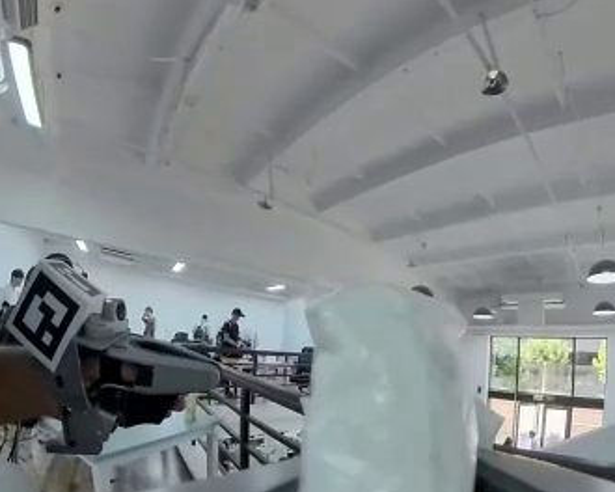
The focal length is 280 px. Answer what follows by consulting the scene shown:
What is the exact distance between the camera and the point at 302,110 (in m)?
3.164

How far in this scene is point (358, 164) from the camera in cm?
400.7

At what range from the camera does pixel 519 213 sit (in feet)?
11.514

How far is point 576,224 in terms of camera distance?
10.770ft

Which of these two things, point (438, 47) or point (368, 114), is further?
point (368, 114)

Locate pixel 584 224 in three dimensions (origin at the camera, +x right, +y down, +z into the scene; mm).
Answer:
(4385, -589, 3189)

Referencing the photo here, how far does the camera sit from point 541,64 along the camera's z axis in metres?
1.770

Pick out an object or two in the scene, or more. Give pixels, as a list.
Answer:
- tissue (386, 451)

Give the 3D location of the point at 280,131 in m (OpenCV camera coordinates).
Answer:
(-0.368, -1.377, 3.544)

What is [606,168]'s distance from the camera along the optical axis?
225.9 centimetres

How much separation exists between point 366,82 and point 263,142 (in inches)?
68.14

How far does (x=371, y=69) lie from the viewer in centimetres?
237.5

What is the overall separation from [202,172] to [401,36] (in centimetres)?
327.5

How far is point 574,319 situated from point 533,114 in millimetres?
4743

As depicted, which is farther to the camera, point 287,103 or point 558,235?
point 558,235

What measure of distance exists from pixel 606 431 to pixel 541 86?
9.799 ft

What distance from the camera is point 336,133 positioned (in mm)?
3469

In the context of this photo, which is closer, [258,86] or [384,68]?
[384,68]
